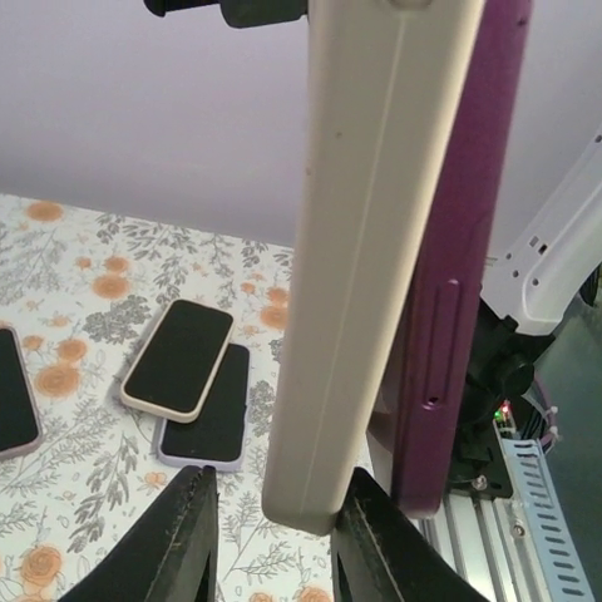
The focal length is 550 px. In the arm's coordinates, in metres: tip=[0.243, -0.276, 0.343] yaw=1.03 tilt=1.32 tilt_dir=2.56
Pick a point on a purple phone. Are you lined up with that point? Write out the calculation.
Purple phone: at (462, 251)
Going straight down, the gripper lands at: (274, 495)
Error right in the picture ~ 0.011 m
Error up in the picture ~ -0.001 m
Picture right, in the arm's axes = (cos(yaw), sin(yaw)) = (cos(1.03), sin(1.03)) = (0.515, 0.857)
Picture up, in the arm's axes = (-sin(yaw), cos(yaw)) = (-0.857, 0.515)
Move = error right * picture right + error up * picture up = 0.011 * (0.515, 0.857) + (-0.001) * (-0.857, 0.515) = (0.007, 0.009) m
New position = tip + move = (0.243, -0.276) + (0.007, 0.009) = (0.250, -0.267) m
Distance to move = sqrt(0.007**2 + 0.009**2) = 0.011 m
Lined up (within 0.02 m)? 0.011 < 0.02, so yes
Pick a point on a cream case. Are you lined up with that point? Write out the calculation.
Cream case: at (370, 251)
Going straight down, the gripper lands at: (274, 495)
Error right in the picture ~ 0.000 m
Error up in the picture ~ -0.007 m, after correcting for the viewing angle (in raw pixels, the point is above the landing spot)
Picture right, in the arm's axes = (cos(yaw), sin(yaw)) = (cos(1.03), sin(1.03)) = (0.515, 0.857)
Picture up, in the arm's axes = (-sin(yaw), cos(yaw)) = (-0.857, 0.515)
Move = error right * picture right + error up * picture up = 0.000 * (0.515, 0.857) + (-0.007) * (-0.857, 0.515) = (0.006, -0.004) m
New position = tip + move = (0.243, -0.276) + (0.006, -0.004) = (0.249, -0.280) m
Distance to move = sqrt(0.006**2 + (-0.004)**2) = 0.007 m
Lined up (within 0.02 m)? 0.007 < 0.02, so yes
